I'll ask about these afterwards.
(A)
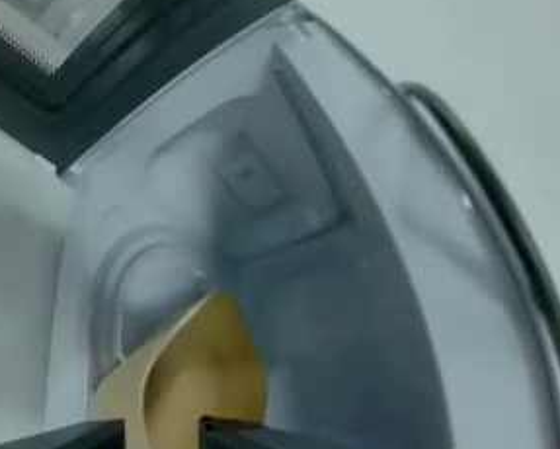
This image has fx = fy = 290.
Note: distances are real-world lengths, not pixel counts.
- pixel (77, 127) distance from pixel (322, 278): 32.2 cm
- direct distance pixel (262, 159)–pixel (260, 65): 11.0 cm
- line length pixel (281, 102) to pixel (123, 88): 12.1 cm
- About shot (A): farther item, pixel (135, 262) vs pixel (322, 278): pixel (322, 278)
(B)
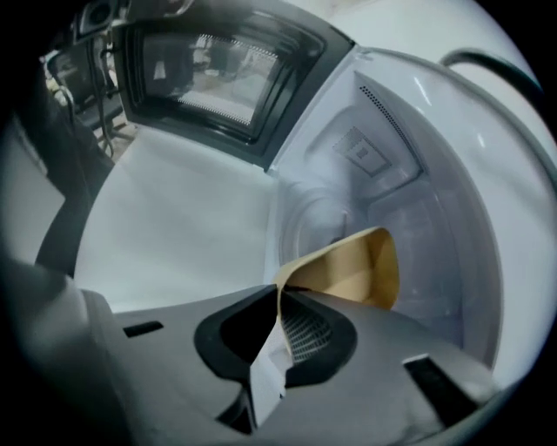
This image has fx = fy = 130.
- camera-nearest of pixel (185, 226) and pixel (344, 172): pixel (185, 226)
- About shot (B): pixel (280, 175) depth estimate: 23.9 cm
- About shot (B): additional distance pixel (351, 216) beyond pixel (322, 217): 3.8 cm
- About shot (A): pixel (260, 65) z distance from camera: 21.2 cm
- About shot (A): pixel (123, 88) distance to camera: 19.4 cm
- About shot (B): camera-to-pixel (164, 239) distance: 15.2 cm
